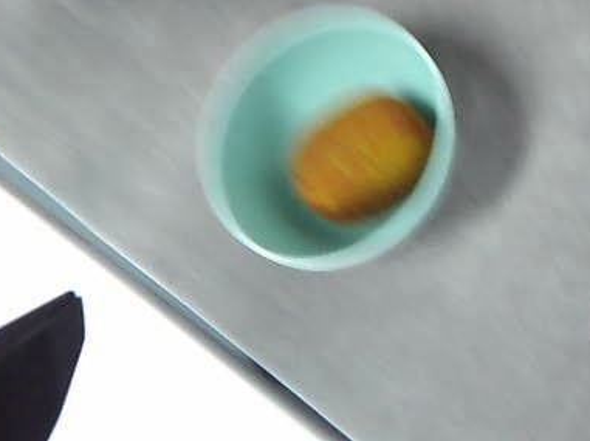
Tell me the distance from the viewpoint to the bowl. roughly 13.6 in
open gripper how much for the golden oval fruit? roughly 2.6 in
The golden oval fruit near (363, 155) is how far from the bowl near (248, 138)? roughly 2.6 in
